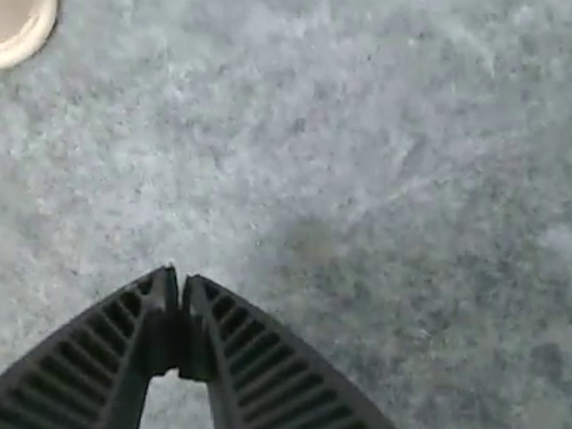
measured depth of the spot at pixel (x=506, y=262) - 0.162 m
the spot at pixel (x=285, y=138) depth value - 0.179 m
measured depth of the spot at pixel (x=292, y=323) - 0.164 m
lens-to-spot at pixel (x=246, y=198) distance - 0.176 m
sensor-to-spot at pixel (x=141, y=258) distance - 0.174 m
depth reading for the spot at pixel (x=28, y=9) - 0.189 m
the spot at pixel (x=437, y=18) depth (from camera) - 0.183 m
